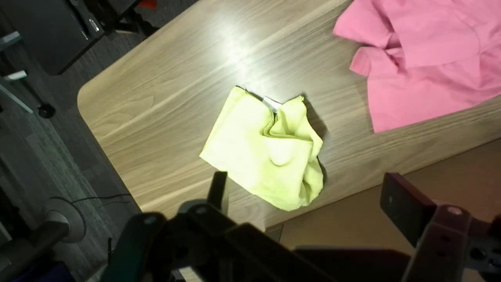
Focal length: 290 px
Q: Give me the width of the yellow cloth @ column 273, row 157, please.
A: 7.8 inches
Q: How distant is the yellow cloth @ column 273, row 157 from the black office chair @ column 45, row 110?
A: 61.1 inches
